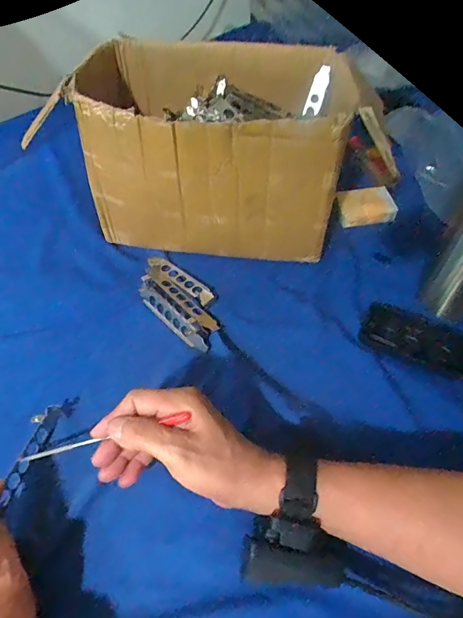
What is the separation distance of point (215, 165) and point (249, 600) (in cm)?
38.8

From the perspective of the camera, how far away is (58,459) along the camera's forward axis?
381 mm

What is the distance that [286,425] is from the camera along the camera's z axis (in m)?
0.399

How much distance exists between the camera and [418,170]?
645 mm

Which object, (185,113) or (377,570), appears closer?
(377,570)

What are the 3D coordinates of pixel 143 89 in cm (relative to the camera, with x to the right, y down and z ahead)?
(-12.1, -30.2, 56.9)

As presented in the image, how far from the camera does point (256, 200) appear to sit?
1.538ft

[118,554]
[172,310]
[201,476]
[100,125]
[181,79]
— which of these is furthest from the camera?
[181,79]

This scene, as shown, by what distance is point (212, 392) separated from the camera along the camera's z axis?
0.428 metres

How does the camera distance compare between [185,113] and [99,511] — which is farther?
[185,113]

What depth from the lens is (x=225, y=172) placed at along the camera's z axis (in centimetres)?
43.7

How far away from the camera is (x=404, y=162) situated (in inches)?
27.68

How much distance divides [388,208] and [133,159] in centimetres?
35.5

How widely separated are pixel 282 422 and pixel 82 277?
31.0 centimetres

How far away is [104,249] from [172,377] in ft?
0.696

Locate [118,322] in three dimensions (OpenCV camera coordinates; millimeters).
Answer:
(-135, 17, 494)

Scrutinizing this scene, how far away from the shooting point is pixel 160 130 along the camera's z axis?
1.324 ft

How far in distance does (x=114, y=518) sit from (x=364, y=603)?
0.208m

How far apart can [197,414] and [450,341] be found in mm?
300

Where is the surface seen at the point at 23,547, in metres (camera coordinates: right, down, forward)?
(-0.164, 0.188, 0.326)

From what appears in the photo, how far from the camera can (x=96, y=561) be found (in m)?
0.329

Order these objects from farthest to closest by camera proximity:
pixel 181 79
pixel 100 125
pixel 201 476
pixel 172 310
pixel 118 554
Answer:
pixel 181 79 → pixel 172 310 → pixel 100 125 → pixel 118 554 → pixel 201 476

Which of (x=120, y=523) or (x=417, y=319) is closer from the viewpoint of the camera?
(x=120, y=523)
